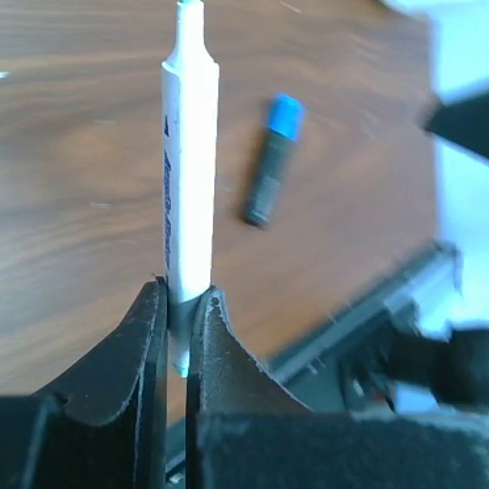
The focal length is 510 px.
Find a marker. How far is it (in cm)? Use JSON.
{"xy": [191, 70], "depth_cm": 8.9}
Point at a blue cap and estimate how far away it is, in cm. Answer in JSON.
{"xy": [287, 112], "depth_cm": 40.4}
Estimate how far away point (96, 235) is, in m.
0.290
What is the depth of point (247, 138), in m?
0.391
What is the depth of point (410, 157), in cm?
64.7
